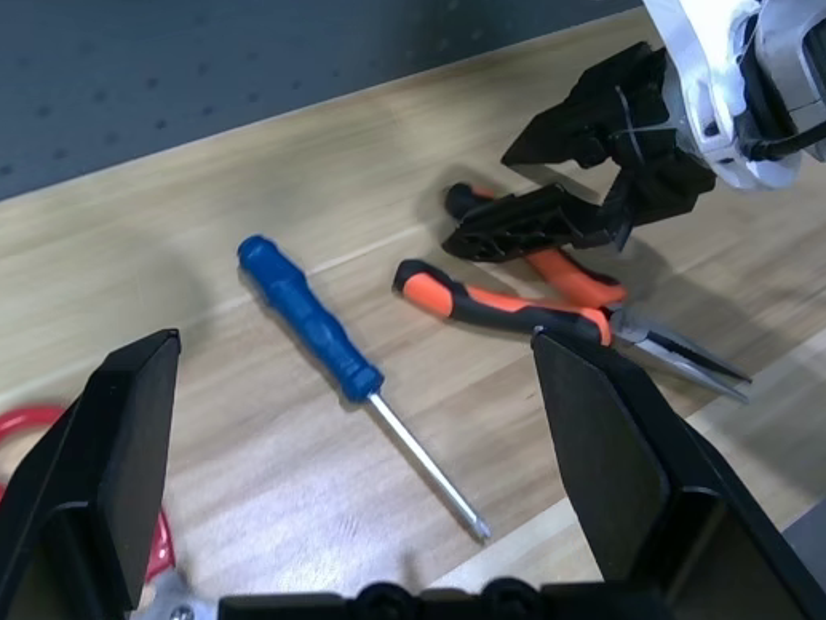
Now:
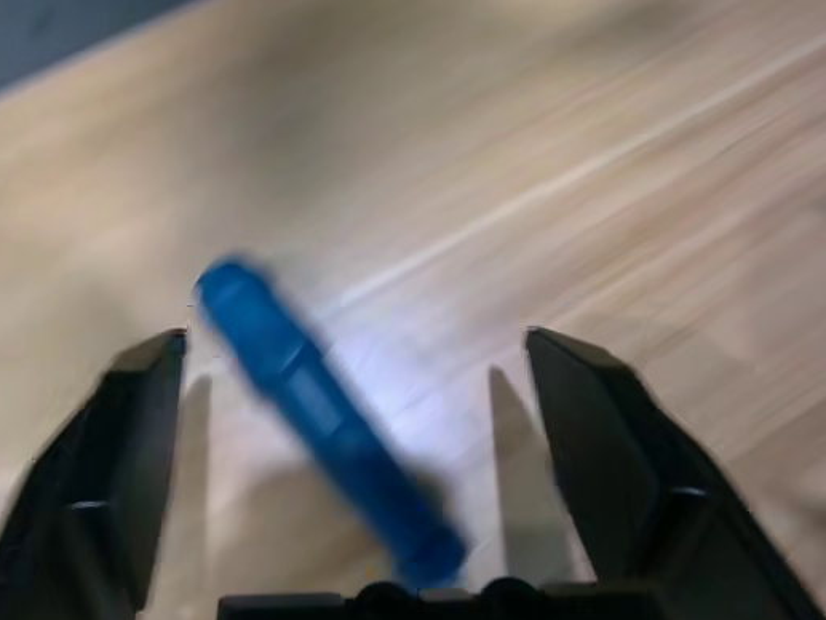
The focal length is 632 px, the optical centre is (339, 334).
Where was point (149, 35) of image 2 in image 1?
[211, 141]
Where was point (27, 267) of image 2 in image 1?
[139, 245]
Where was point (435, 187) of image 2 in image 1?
[367, 221]
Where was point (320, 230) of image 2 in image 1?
[305, 237]
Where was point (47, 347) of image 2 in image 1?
[150, 283]
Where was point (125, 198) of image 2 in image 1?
[196, 216]
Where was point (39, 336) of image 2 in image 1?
[145, 278]
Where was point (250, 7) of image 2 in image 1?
[267, 132]
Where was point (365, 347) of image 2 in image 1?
[329, 292]
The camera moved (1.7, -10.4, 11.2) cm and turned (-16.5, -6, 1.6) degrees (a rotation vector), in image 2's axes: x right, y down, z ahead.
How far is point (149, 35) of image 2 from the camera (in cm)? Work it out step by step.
Match in image 1: (211, 141)
Lens distortion: small
Corrected for the turn = (211, 141) rotated by (16.5, 6, -1.6) degrees = (257, -75)
Disparity in y = -75 − 35 = -110 px
Pixels from centre = -75 − 334 = -409 px
Depth = (focal length × move down − pixels from centre × move ahead) ÷ disparity = (632 × (-10.4) − (-409) × 11.2) ÷ (-110) = (-6572.8 − (-4580.8)) ÷ (-110) = -1992 ÷ (-110) = 18.1 cm
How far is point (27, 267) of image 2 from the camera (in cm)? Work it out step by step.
Match in image 1: (139, 245)
Lens distortion: small
Corrected for the turn = (139, 245) rotated by (16.5, 6, -1.6) degrees = (191, 57)
Disparity in y = 57 − 267 = -210 px
Pixels from centre = 57 − 334 = -277 px
Depth = (focal length × move down − pixels from centre × move ahead) ÷ disparity = (632 × (-10.4) − (-277) × 11.2) ÷ (-210) = (-6572.8 − (-3102.4)) ÷ (-210) = -3470.4 ÷ (-210) = 16.5 cm
